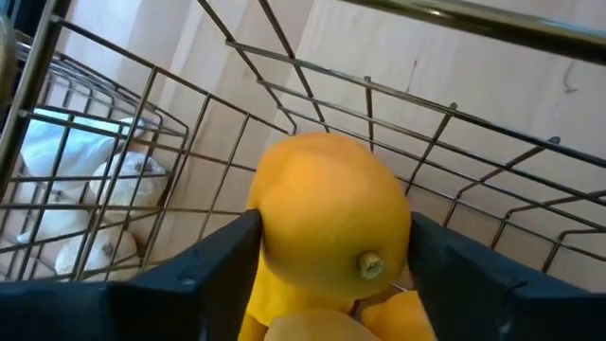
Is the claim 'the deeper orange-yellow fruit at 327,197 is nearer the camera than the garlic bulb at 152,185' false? No
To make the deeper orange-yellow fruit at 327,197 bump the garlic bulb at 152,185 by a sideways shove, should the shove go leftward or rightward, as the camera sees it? Leftward
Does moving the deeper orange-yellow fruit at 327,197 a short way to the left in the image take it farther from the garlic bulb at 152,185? No
